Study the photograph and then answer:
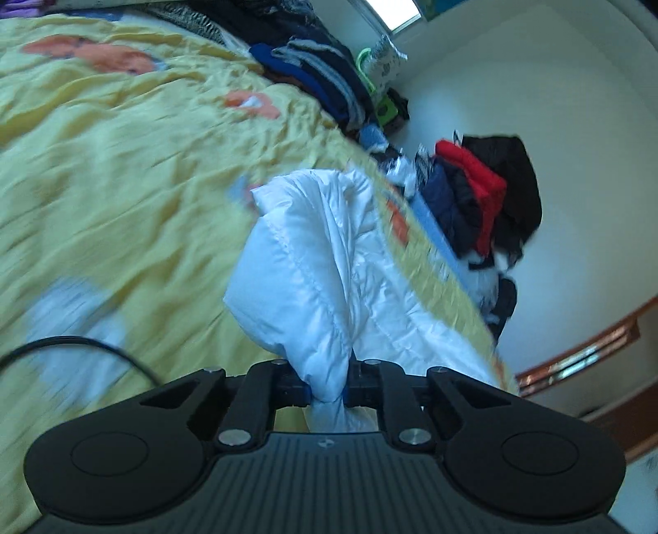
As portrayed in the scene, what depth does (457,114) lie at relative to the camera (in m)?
2.111

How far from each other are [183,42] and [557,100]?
2664 millimetres

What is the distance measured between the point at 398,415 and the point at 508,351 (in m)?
2.427

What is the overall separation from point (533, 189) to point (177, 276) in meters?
2.039

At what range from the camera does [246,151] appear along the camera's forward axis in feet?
1.082

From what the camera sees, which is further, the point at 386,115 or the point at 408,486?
the point at 386,115

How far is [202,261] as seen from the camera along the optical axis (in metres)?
0.226

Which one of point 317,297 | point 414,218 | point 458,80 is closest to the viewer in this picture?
point 317,297

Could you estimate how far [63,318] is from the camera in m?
0.125

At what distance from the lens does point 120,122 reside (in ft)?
0.676

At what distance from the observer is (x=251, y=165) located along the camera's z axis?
1.063 ft

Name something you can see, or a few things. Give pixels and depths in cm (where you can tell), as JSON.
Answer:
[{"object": "yellow bedspread", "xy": [123, 164], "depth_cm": 19.5}, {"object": "white puffy quilted garment", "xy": [313, 263]}, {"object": "black cable", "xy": [83, 343]}]

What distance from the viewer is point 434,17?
5.380ft

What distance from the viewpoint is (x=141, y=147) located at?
214 mm

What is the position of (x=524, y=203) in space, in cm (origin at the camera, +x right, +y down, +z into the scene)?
(121.8, -43.6, 158.4)

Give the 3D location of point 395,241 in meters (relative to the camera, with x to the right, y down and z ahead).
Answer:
(0.132, -0.062, 0.576)

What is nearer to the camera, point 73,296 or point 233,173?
point 73,296

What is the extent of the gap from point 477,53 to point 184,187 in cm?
294.7
